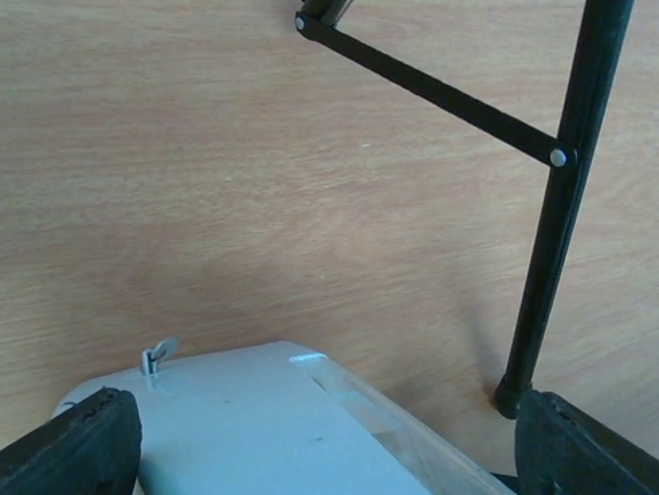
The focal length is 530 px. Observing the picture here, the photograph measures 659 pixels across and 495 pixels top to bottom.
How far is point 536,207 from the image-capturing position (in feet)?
1.089

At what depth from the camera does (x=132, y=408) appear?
0.306 ft

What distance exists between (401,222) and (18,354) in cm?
19.6

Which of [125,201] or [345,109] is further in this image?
[345,109]

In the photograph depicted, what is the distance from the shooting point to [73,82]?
0.815 feet

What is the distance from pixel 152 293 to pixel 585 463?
0.205m

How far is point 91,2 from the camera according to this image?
0.260 meters

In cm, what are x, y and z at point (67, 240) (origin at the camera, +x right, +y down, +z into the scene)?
(-11.7, -0.3, 23.2)

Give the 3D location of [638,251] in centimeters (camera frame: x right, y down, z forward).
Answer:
(20.9, 0.3, 35.5)

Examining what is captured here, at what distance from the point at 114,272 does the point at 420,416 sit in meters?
0.167

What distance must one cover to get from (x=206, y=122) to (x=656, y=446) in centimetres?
32.7

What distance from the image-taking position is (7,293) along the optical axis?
220 mm

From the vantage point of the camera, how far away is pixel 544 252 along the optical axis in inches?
8.26

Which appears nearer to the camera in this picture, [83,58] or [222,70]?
[83,58]

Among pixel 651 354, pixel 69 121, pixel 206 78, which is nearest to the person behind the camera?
pixel 69 121

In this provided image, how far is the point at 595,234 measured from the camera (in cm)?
34.5

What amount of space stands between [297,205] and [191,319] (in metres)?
0.079

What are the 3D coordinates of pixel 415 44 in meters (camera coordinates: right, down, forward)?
(0.054, -0.128, 0.328)

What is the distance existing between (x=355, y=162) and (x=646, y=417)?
239 millimetres

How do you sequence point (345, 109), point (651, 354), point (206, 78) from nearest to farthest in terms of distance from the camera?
1. point (206, 78)
2. point (345, 109)
3. point (651, 354)

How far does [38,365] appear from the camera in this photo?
0.715 feet

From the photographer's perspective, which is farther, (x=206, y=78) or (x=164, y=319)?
(x=206, y=78)

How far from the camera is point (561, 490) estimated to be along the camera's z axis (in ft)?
0.260
